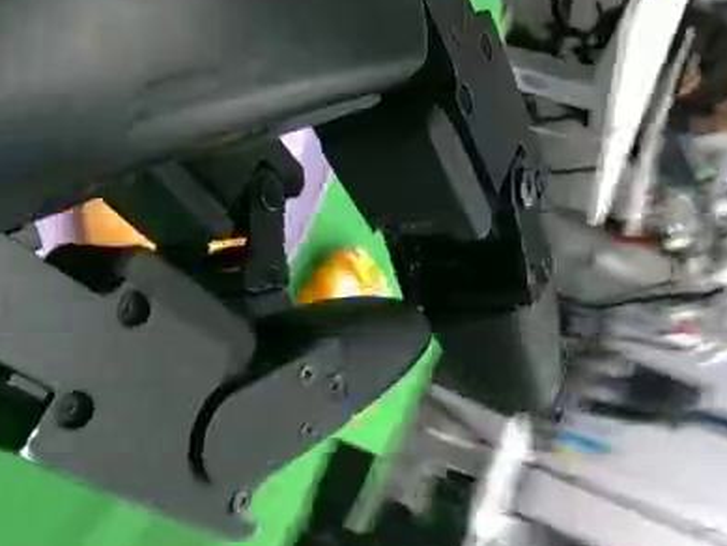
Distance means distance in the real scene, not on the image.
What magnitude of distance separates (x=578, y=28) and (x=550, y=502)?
2350 millimetres

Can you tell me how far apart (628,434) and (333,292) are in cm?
359.9

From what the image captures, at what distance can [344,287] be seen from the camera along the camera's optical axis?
46.6 cm

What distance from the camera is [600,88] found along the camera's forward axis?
4.093ft

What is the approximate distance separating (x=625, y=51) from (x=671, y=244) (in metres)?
2.127

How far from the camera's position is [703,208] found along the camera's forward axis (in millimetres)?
2817

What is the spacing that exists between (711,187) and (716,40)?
0.796 metres

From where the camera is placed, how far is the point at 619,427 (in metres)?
3.690

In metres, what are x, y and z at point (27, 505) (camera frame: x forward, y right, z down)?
(0.308, -0.134, 0.094)

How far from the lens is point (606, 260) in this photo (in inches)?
125.94

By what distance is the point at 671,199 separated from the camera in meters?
2.890

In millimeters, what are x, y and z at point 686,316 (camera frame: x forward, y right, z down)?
(3176, 1450, 199)

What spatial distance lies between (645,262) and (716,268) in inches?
11.83

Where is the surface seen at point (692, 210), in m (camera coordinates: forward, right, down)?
(2.857, 1.328, -0.255)

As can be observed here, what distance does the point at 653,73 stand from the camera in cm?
159.0

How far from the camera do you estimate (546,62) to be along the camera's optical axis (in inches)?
53.78

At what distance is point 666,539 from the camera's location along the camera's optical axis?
3593 millimetres

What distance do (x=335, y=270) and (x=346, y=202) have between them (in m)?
0.060
